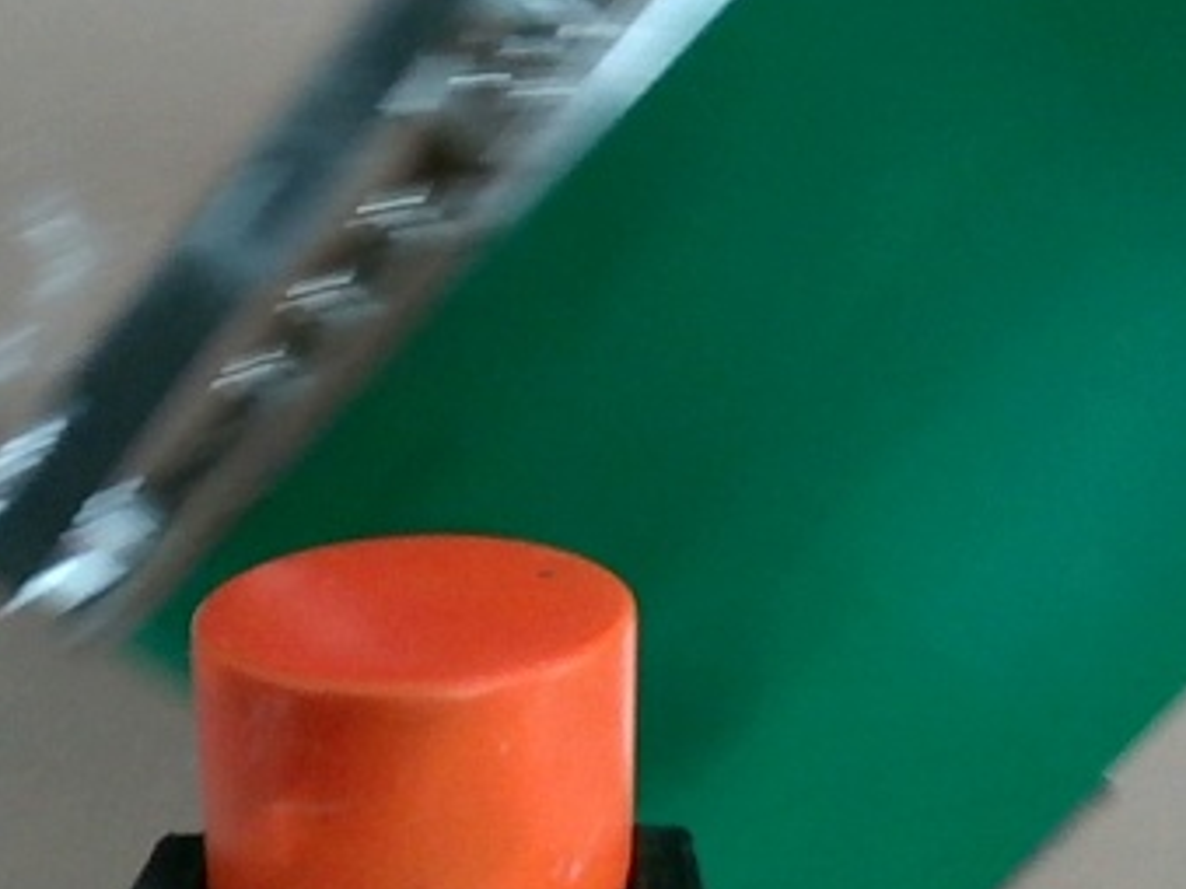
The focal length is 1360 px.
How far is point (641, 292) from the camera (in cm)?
18.6
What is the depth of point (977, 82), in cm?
18.6
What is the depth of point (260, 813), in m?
0.12
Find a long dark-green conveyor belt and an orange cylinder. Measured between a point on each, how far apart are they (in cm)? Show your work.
Long dark-green conveyor belt: at (1016, 285), depth ≈ 19.8 cm
Orange cylinder: at (411, 698), depth ≈ 11.4 cm
Gap in the image plane ≈ 9.2 cm
Depth gap = 19.8 - 11.4 = 8.4 cm
Straight-line distance = √(gap in the image plane² + depth gap²) = √(9.2² + 8.4²) = 12.5 cm
